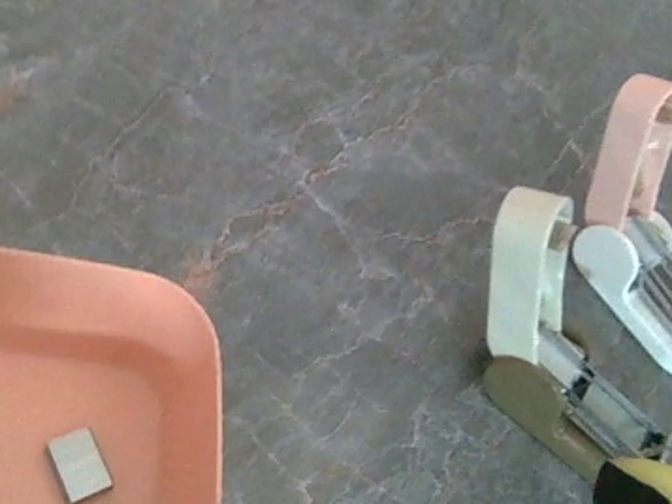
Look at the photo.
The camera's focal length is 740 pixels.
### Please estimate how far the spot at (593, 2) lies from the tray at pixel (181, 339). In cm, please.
My estimate is 33.9 centimetres.

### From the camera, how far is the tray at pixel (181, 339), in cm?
Looks like 19.8 centimetres.

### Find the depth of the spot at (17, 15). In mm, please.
I'd say 275 millimetres.

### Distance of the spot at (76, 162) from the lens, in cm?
It's 24.8 centimetres away.

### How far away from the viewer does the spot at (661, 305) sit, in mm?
Estimated at 294 millimetres.

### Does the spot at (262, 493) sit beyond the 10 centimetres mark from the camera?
Yep

